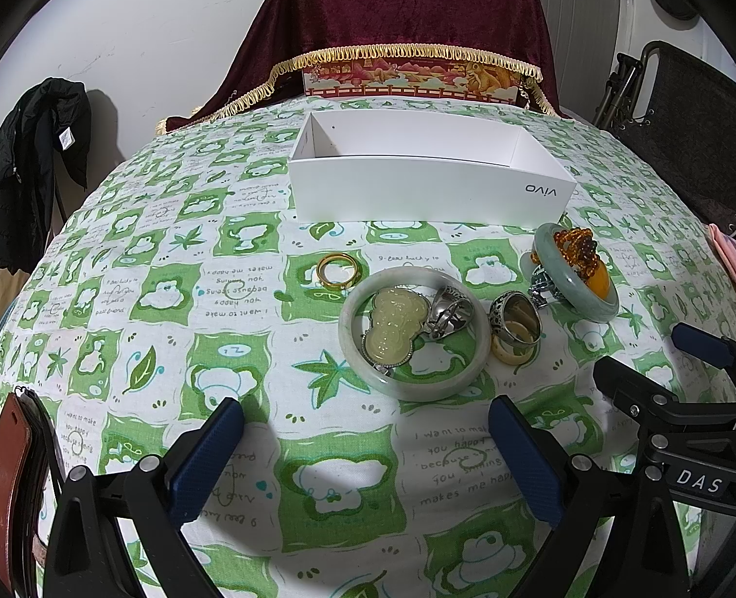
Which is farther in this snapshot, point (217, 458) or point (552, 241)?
point (552, 241)

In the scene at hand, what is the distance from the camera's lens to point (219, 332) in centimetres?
13.2

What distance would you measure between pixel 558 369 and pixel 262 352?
0.140 meters

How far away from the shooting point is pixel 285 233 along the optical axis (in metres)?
0.176

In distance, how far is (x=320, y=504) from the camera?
87mm

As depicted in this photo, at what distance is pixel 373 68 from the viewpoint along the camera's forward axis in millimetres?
409

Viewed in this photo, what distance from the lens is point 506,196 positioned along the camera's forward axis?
17.0cm

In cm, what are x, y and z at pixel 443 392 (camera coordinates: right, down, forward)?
(3.0, 3.7, 11.3)

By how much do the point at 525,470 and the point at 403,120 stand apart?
0.247m

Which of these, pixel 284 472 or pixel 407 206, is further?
pixel 407 206

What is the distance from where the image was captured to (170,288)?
14.8 centimetres

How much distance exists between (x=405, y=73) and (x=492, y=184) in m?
0.417

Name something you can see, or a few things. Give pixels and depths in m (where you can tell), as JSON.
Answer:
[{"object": "wide silver ring", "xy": [515, 321]}, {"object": "gold ring", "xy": [339, 270]}, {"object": "black jacket", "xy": [30, 175]}, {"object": "decorated red box", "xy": [410, 78], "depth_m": 0.424}, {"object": "empty white vivo box", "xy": [429, 173], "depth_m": 0.159}, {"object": "pale jade pendant", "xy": [395, 326], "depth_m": 0.136}]

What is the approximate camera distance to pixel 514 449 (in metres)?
0.082

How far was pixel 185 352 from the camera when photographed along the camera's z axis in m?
0.124

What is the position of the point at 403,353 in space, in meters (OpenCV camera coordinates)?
(0.016, 0.024, 0.128)

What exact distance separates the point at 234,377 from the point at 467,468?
10.3 centimetres

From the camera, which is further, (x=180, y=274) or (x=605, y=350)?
(x=180, y=274)
